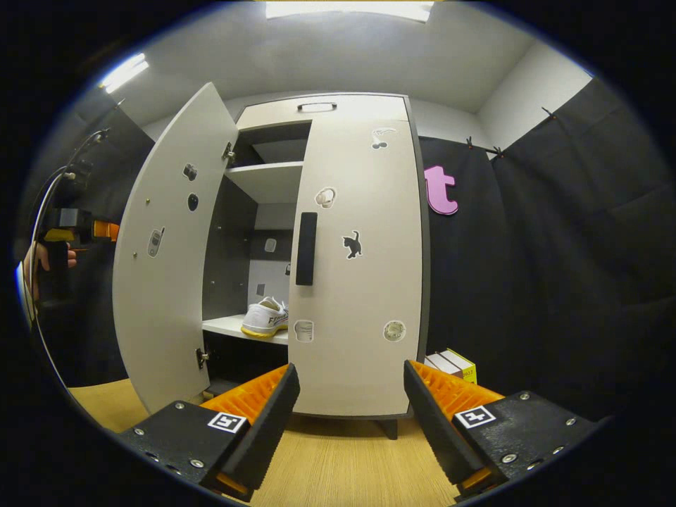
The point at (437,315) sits 828 millimetres from the camera.
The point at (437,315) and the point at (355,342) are 572 millimetres apart.
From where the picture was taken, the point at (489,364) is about 721 millimetres away.
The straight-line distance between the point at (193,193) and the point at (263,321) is 366 millimetres.
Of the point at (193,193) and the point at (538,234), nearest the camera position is the point at (193,193).
